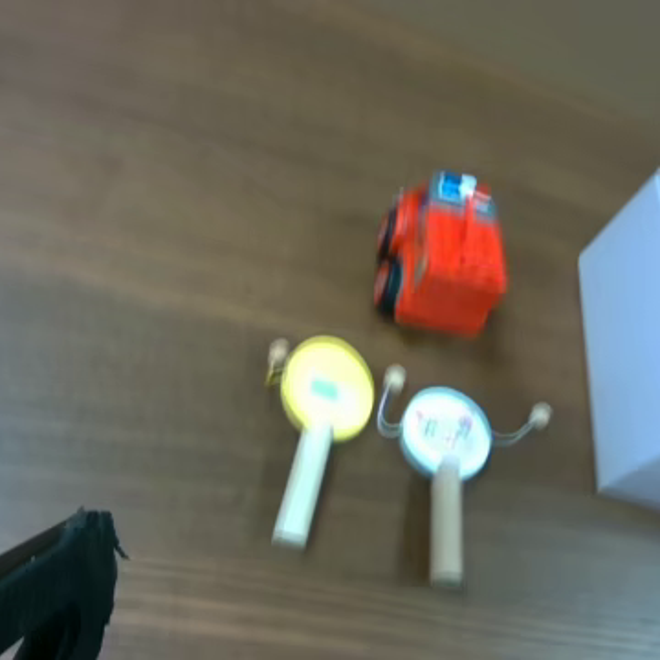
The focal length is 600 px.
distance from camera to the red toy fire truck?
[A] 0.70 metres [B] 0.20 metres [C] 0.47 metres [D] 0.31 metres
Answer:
D
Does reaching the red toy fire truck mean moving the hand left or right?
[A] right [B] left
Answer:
A
